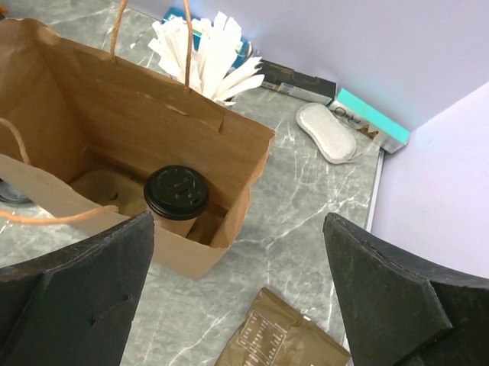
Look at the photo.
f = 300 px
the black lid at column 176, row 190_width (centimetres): 8.5
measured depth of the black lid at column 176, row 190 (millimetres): 407
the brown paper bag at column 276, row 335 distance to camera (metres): 0.494
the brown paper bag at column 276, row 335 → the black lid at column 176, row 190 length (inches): 11.7
